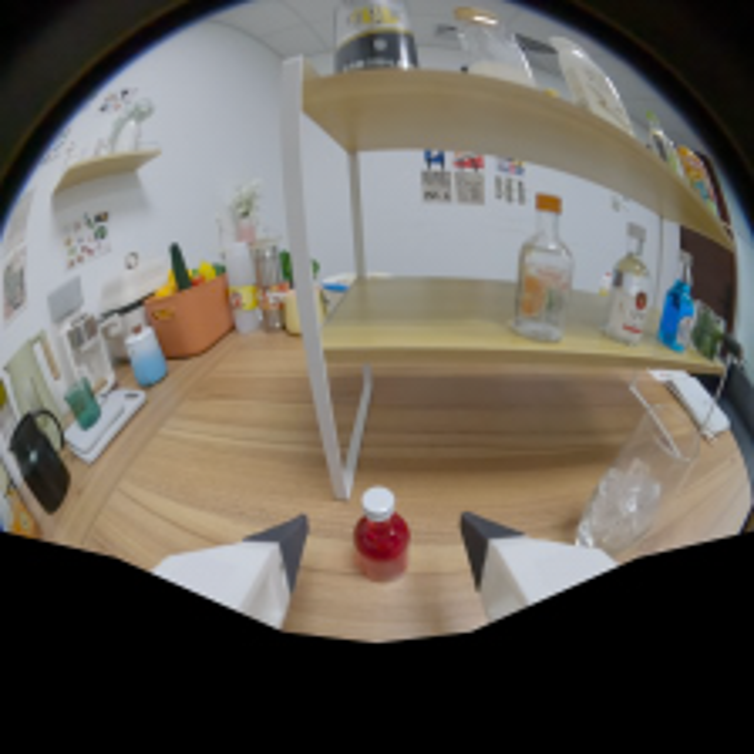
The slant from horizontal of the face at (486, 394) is 0 degrees.
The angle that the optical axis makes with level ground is 31 degrees.
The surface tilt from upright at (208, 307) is 8 degrees.
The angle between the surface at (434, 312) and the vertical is 89 degrees.
